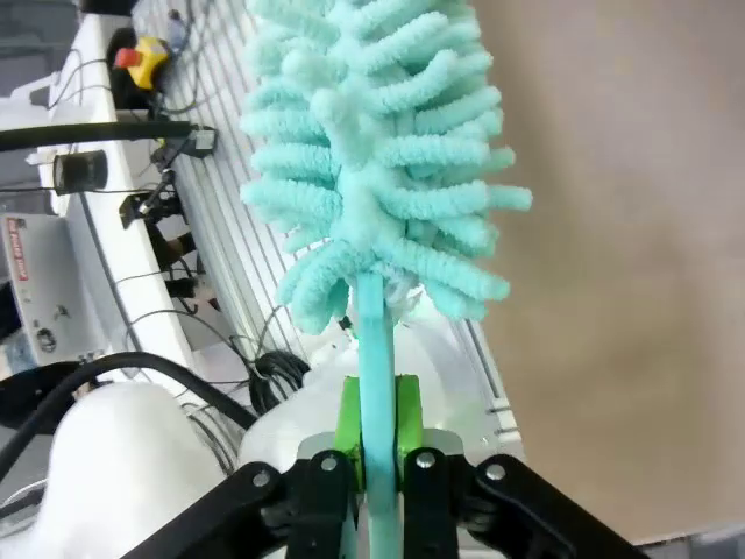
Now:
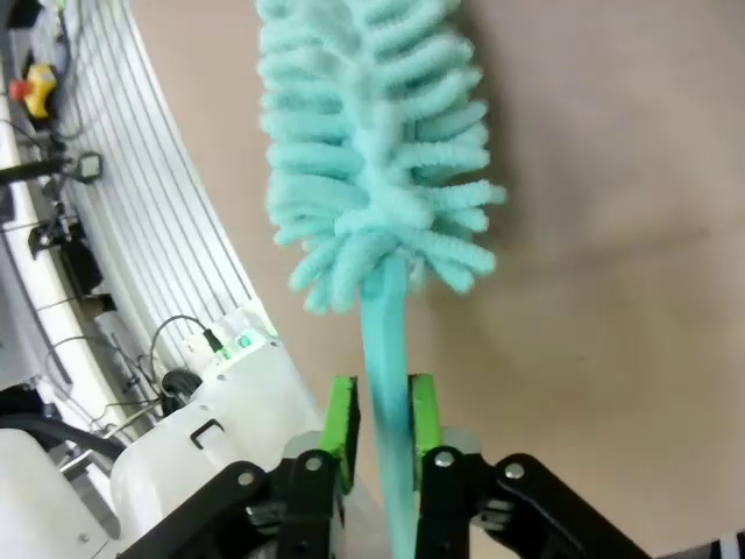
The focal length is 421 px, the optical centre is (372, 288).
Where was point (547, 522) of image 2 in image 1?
on the gripper
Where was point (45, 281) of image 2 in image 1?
[136, 251]
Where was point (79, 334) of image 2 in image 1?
[169, 308]
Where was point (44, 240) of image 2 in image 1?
[142, 209]
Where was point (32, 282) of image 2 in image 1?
[114, 252]
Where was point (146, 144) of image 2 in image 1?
hidden
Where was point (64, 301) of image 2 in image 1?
[156, 272]
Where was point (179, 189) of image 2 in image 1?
hidden
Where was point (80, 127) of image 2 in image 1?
[192, 102]
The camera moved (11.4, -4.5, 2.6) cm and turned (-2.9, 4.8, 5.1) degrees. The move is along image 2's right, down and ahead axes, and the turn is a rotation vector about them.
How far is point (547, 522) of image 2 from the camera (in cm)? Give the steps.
Match in image 1: it moves with the camera, so can't triangulate
Depth by eye ~ 7.3 cm
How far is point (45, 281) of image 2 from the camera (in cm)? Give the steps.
Match in image 1: (136, 251)
Lens distortion: too large to triangulate
Depth by eye ~ 60.6 cm
